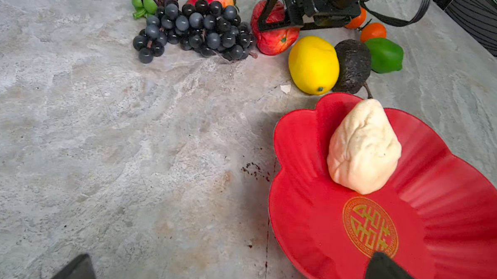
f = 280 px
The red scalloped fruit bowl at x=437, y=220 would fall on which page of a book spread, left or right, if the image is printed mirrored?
left

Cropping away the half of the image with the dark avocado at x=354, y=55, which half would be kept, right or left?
left

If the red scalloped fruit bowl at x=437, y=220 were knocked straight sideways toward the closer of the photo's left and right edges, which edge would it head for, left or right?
right

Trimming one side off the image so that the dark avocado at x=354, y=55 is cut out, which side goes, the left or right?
right

